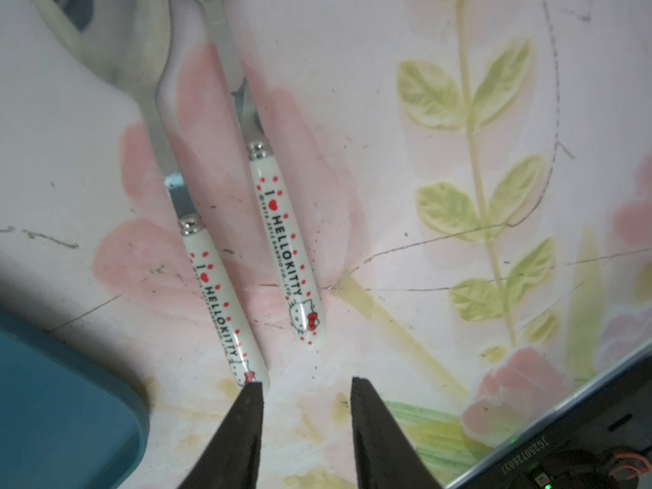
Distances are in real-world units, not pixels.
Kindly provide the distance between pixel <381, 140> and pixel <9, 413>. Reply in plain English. I get 204 mm.
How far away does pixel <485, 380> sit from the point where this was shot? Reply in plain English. The depth is 166 mm.
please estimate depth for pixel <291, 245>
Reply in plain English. Roughly 106 mm.
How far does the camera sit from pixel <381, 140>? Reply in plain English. Around 109 mm.
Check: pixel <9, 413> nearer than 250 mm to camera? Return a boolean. True
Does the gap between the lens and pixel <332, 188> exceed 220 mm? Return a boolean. False
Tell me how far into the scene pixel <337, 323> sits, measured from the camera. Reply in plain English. 136 mm or so.
